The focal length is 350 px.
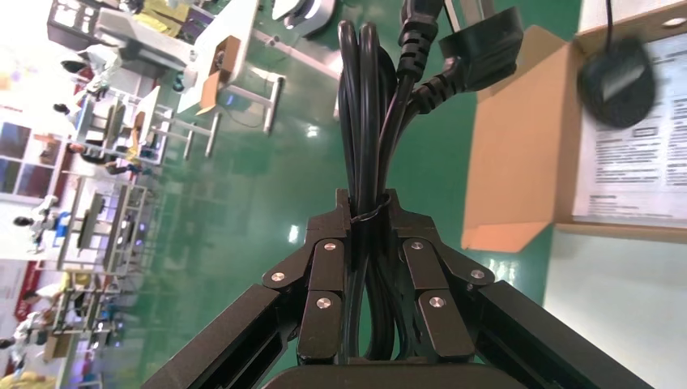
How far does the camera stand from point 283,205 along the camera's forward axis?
200.5 cm

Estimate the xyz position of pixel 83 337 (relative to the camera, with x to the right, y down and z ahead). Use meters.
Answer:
(-2.575, 1.366, 3.439)

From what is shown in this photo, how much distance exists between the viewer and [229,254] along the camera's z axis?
7.482 ft

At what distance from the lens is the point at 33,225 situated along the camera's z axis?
3.855 metres

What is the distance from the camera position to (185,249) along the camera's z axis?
9.151ft

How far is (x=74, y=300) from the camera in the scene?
3.431 m

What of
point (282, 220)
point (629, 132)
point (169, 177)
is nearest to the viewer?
point (629, 132)

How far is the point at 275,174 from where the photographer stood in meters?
2.134

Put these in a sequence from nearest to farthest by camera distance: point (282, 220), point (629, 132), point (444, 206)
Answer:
point (629, 132), point (444, 206), point (282, 220)

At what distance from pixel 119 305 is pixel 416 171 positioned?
11.606ft

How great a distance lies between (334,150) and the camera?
180.5cm

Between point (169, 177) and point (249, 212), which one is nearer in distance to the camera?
point (249, 212)

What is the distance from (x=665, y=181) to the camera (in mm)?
377

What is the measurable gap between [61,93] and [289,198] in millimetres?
3850

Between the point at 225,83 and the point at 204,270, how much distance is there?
4.825ft

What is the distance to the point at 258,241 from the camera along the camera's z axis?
6.861 feet

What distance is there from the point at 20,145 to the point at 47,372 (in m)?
2.487

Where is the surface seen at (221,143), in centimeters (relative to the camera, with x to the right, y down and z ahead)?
(-96.8, -43.5, 277.5)

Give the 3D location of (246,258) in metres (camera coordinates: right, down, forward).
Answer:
(-0.591, 0.358, 2.132)

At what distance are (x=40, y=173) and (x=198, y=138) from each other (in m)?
2.426

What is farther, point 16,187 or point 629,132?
point 16,187

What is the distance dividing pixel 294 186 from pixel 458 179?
3.210ft
